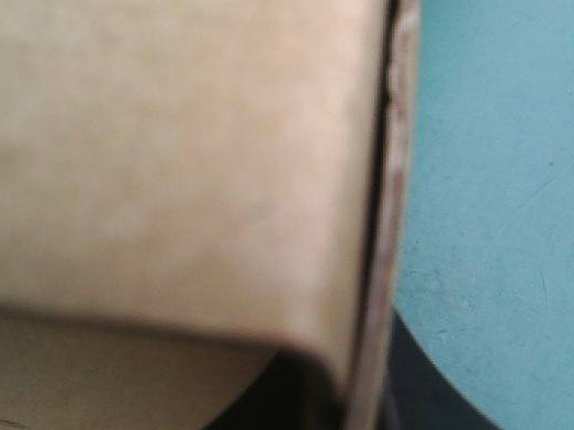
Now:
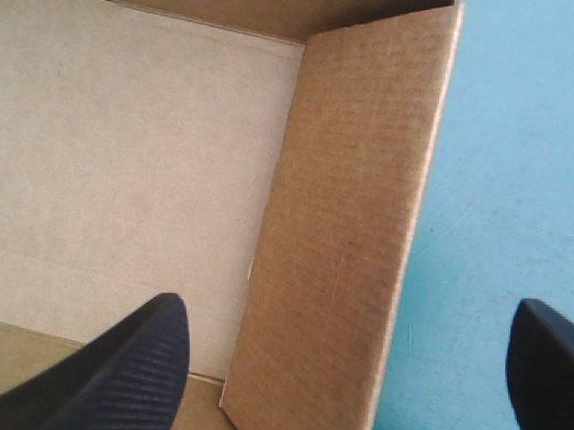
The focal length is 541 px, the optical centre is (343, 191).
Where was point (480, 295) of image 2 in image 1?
out of view
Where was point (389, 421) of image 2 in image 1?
[534, 396]
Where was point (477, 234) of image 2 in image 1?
out of view
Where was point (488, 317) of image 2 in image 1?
out of view
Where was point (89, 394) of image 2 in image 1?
on the gripper
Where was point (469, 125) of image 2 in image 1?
out of view
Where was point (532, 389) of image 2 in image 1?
on the gripper
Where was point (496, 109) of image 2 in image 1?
out of view
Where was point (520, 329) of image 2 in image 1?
on the gripper
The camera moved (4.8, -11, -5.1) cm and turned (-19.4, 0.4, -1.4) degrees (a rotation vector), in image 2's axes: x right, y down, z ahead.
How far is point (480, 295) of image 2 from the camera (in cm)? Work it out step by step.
Match in image 1: out of view, so can't triangulate
Estimated depth ≈ 27.6 cm
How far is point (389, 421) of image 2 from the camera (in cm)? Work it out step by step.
Match in image 1: (534, 396)
Lens distortion: small
Without the rotation = (534, 396) rotated by (19.4, -0.4, 1.4) degrees = (515, 208)
Disparity in y = 208 - 421 = -213 px
Pixels from centre = 208 - 191 = 17 px
Depth = (focal length * move down - pixels from centre * move ahead) / disparity = (541 * (-11) - 17 * (-5.1)) / (-213) = (-5951 - (-86.7)) / (-213) = -5864.3 / (-213) = 27.5 cm
